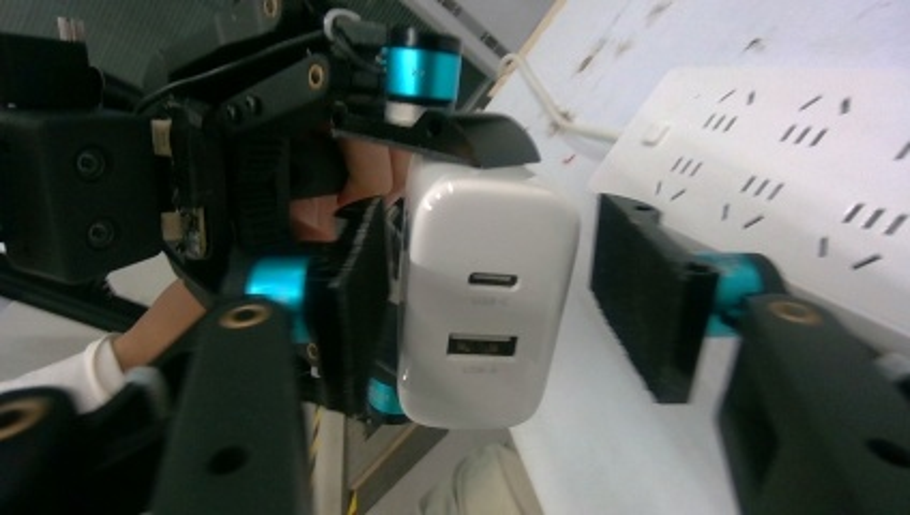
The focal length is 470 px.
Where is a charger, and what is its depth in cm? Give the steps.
Position in the image: (490, 224)
Edge pixels: (403, 289), (563, 306)
Size in the image = √((563 - 403)² + (306 - 289)²) = 161 px
Physical size ≈ 2.8 cm
Depth = focal length × physical size / size in the image = 470 × 2.8 / 161 = 8.2 cm
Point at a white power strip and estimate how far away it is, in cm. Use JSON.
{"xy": [762, 153], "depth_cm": 19.5}
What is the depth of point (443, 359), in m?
0.084
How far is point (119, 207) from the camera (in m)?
0.131
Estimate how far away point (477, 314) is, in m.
0.081
